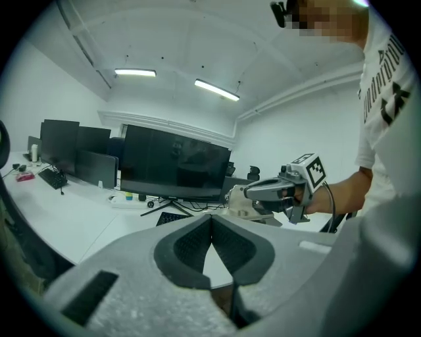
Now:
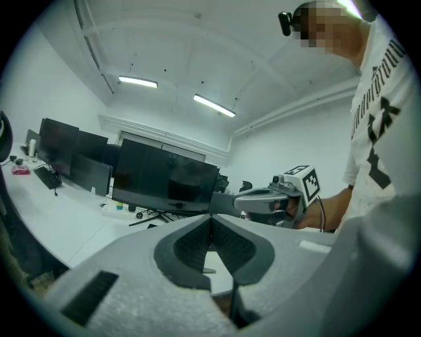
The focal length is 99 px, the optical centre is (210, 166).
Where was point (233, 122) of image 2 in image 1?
[237, 106]
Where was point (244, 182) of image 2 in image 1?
[251, 167]
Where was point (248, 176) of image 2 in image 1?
[255, 161]
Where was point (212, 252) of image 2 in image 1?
hidden
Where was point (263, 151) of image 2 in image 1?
[270, 135]
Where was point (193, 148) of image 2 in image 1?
[197, 135]
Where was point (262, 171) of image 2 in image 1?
[270, 156]
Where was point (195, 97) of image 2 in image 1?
[196, 83]
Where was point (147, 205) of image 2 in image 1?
[157, 193]
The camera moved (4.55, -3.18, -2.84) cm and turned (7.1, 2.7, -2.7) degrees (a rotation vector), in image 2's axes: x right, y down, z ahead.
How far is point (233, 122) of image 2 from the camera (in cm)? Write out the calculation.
Match in image 1: (237, 106)
Lens distortion: too large to triangulate
Depth ≈ 373.2 cm
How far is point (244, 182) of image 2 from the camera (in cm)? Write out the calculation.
Match in image 1: (251, 167)
Lens distortion: small
Corrected for the turn = (251, 167) rotated by (-7.1, -2.7, 2.7) degrees = (246, 181)
Disparity in x = 246 - 244 = 2 px, too small to triangulate
Depth ≈ 198.9 cm
